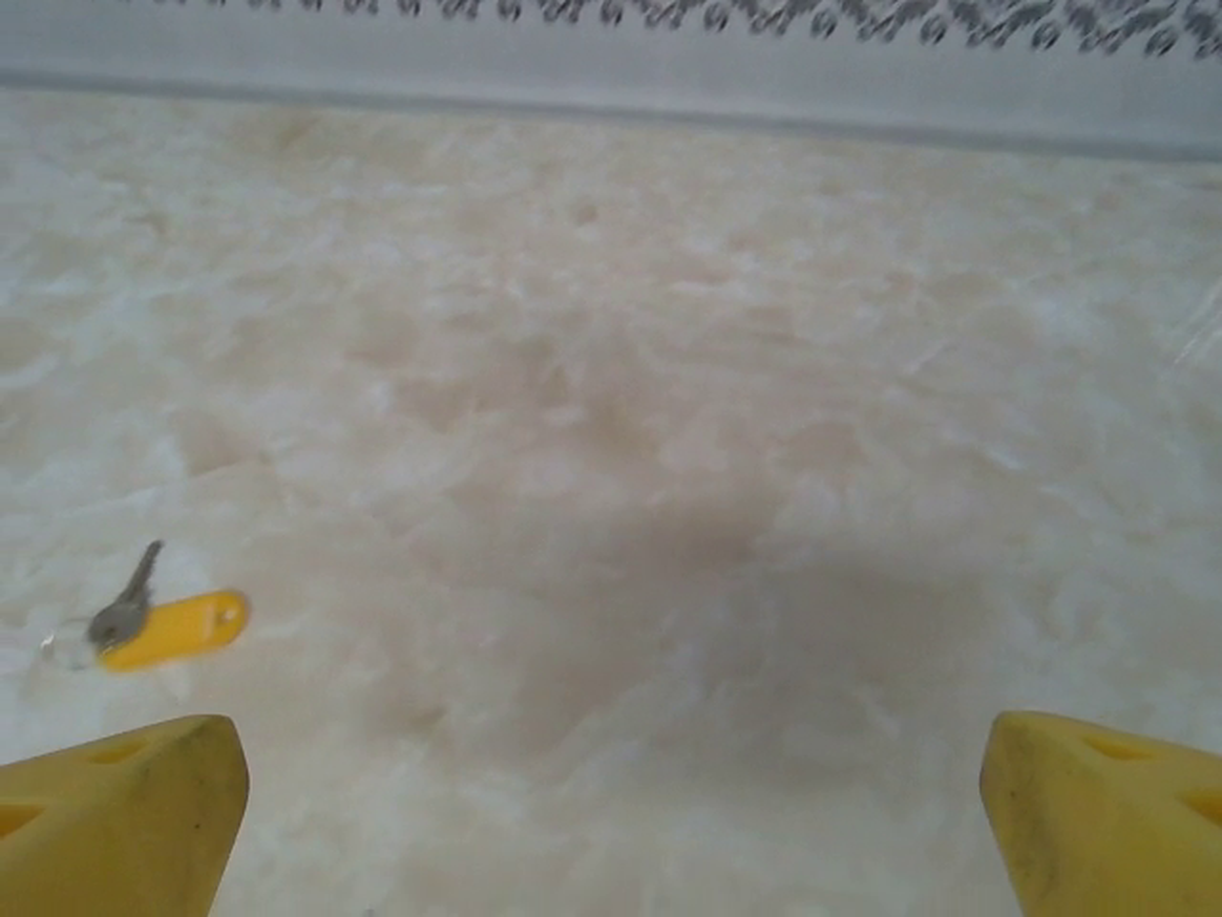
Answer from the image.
> What length does the yellow tag seen at (205,621) have?
Based on the photo, the length of the yellow tag seen at (205,621) is estimated at 4.2 cm.
> i need the depth for the silver key seen at (117,625)
Along the camera's viewing axis, the silver key seen at (117,625) is 25.8 cm out.
